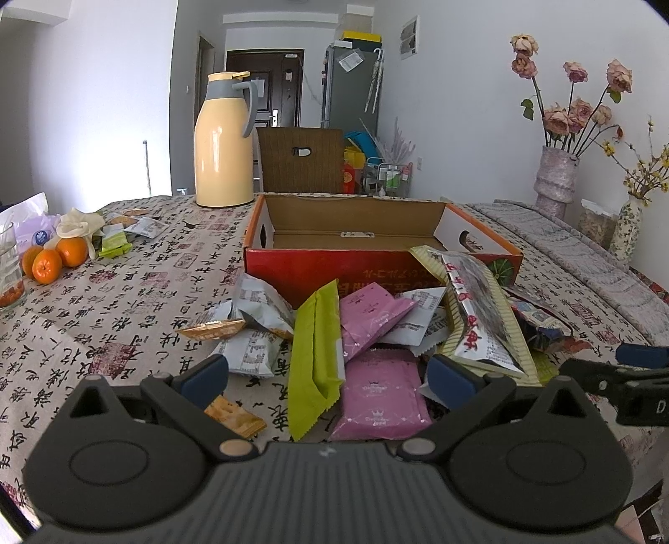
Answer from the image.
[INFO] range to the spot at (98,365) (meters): 0.22
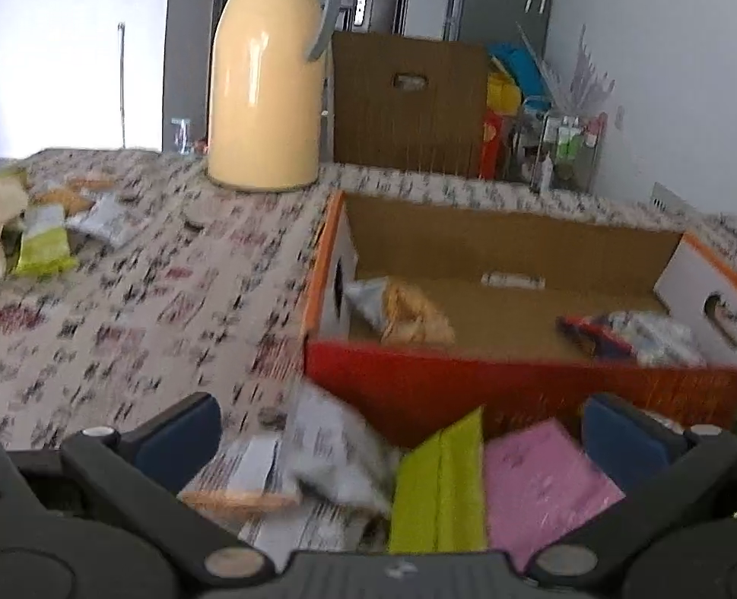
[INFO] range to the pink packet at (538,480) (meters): 0.24
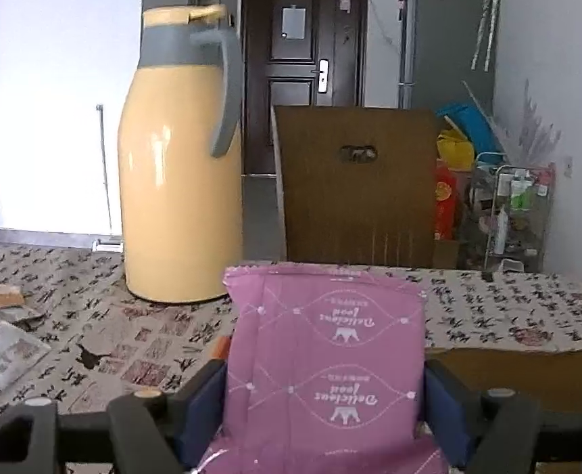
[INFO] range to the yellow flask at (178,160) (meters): 0.49
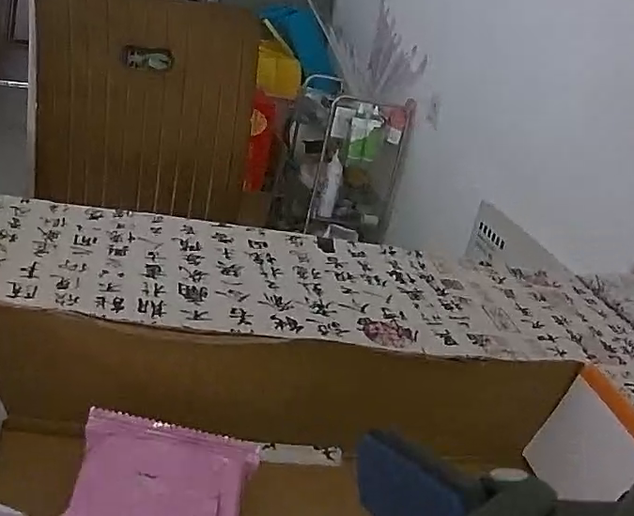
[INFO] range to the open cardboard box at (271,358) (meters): 0.32
